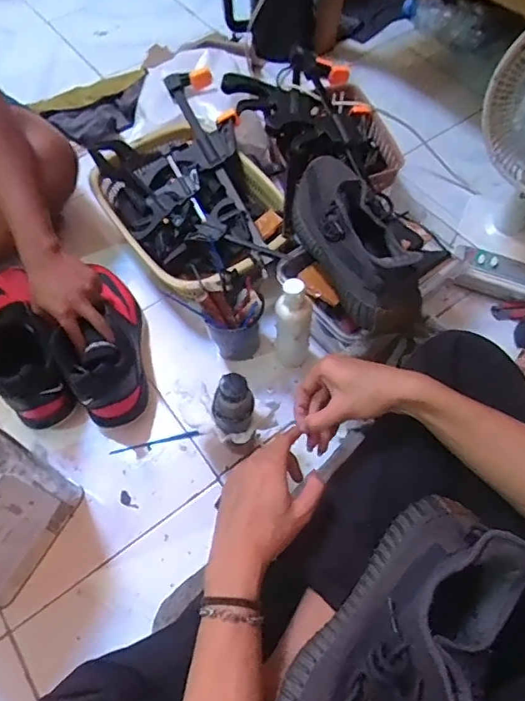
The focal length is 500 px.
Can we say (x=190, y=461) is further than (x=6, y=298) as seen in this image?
No

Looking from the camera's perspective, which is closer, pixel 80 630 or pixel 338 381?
pixel 338 381

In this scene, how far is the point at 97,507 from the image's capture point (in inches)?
25.66

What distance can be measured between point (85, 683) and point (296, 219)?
597 millimetres

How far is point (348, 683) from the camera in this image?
38.4 centimetres

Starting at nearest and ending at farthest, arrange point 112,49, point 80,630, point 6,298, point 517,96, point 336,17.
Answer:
point 80,630 < point 517,96 < point 6,298 < point 336,17 < point 112,49

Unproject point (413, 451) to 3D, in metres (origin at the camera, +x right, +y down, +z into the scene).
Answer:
(0.159, 0.106, 0.521)

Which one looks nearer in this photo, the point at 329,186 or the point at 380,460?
the point at 380,460

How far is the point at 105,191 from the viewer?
0.858 metres

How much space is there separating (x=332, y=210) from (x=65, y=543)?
0.561 metres

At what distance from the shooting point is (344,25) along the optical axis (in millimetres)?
1110

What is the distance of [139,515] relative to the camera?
2.113 ft

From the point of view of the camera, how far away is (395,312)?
2.010 feet

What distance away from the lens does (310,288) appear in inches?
28.37

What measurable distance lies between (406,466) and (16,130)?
0.657 m

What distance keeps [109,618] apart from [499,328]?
0.694m

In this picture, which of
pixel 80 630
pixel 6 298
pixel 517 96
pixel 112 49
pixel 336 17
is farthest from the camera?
pixel 112 49

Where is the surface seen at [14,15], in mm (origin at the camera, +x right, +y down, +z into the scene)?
(-593, -801, 1190)

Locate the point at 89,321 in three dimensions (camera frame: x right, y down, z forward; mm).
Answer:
(-237, -40, 681)

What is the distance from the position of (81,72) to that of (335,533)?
1.117 metres

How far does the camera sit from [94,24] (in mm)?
1168

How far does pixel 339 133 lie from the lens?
813mm

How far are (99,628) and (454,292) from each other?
676 millimetres
